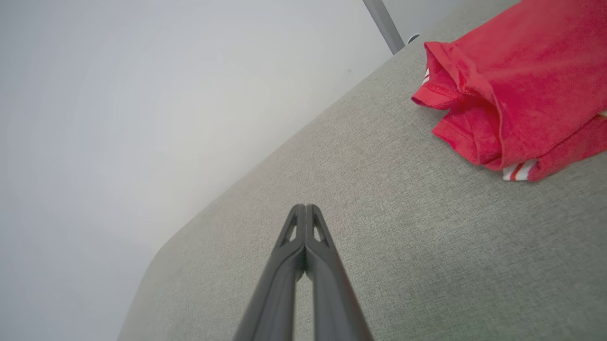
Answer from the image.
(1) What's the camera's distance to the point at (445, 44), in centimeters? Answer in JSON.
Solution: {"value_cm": 22.3}
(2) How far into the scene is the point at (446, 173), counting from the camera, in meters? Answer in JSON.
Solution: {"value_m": 0.193}
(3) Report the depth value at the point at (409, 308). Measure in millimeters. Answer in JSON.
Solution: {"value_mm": 159}
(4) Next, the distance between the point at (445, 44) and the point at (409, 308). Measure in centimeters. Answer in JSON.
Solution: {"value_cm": 23.6}
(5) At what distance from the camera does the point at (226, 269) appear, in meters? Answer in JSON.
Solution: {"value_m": 0.320}
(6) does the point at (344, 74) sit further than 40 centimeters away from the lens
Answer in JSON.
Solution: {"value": true}
